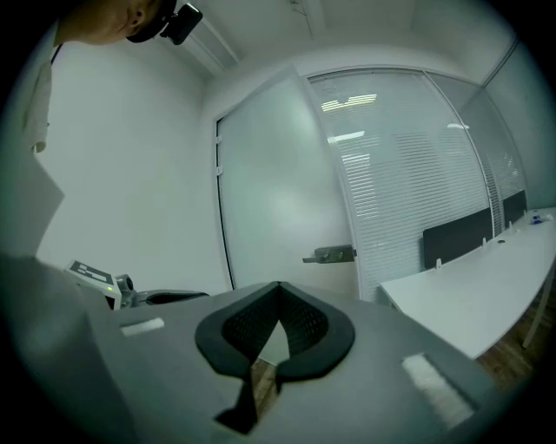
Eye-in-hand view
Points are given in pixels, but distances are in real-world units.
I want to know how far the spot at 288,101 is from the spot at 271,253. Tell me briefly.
115 centimetres or so.

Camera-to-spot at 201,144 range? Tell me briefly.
Maybe 107 centimetres.

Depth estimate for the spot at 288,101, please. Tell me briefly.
Estimated at 82 centimetres.

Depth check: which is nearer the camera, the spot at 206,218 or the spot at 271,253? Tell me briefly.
the spot at 271,253

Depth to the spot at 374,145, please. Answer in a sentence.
That's 61 centimetres.

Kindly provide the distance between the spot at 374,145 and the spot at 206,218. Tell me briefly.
About 129 centimetres, straight-line.

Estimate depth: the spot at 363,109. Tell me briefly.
Depth: 62 centimetres.

